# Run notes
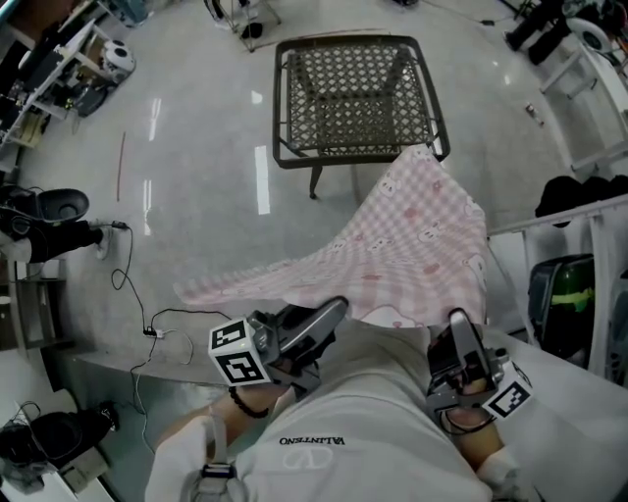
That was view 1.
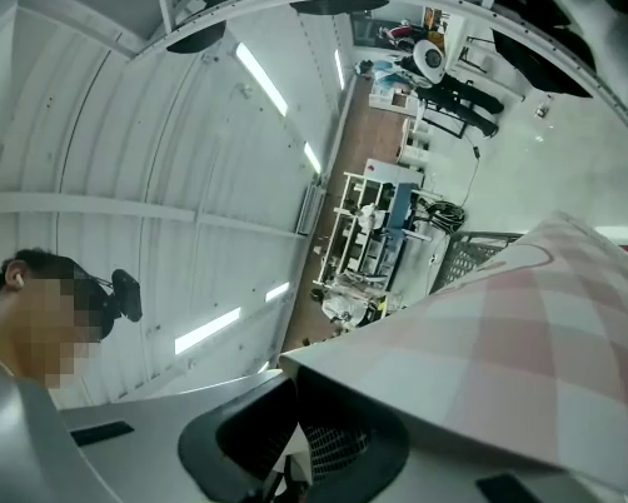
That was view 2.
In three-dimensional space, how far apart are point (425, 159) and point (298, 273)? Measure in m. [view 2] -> It's about 4.1 metres.
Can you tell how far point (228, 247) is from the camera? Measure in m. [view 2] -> Somewhere near 2.4 metres.
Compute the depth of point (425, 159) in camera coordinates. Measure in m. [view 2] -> That's 4.0 metres.
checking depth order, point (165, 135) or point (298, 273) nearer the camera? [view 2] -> Going with point (165, 135).
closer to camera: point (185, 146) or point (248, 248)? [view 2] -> Point (185, 146) sits closer.
